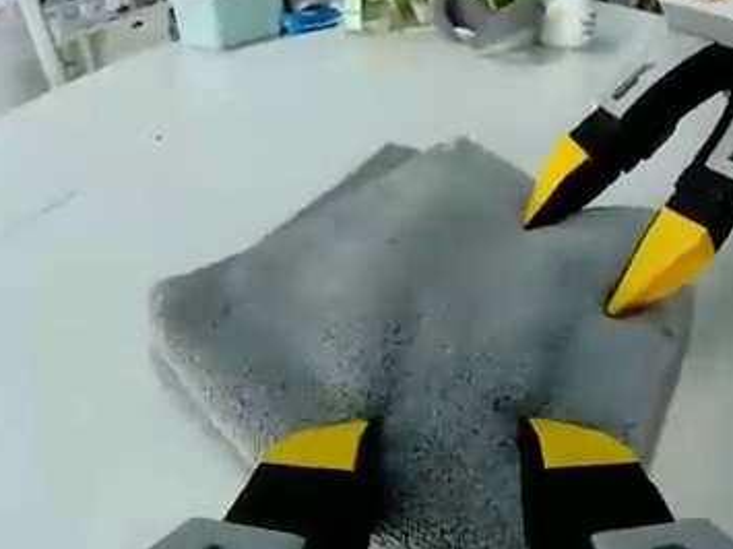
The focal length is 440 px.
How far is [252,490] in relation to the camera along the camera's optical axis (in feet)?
0.280

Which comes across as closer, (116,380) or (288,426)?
(288,426)

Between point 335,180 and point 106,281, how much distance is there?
15.9 centimetres

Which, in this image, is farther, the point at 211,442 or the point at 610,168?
the point at 610,168

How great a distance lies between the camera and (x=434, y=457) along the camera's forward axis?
4.39 inches

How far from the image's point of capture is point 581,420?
114mm

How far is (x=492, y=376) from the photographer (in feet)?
0.419

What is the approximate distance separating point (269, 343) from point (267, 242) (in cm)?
5.1

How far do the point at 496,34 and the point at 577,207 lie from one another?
0.403m

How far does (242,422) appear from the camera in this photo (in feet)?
0.407

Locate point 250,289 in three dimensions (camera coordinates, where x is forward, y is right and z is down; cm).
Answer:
(15.8, -4.3, 0.6)

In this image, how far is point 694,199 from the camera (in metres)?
0.124

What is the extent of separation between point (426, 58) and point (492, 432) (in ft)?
1.640

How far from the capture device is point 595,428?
0.111 meters

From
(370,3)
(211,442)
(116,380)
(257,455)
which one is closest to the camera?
(257,455)

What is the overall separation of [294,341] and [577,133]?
154mm

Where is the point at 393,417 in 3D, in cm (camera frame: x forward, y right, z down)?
(12.2, 0.6, 4.2)

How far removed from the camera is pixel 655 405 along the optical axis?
117 millimetres

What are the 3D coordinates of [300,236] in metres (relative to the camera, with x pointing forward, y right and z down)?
(0.180, -0.028, -0.015)

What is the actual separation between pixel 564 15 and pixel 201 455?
0.659m

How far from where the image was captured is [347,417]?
0.405ft

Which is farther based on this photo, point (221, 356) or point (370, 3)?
point (370, 3)

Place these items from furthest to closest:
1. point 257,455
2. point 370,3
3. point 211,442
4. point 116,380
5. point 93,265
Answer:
point 370,3
point 93,265
point 116,380
point 211,442
point 257,455
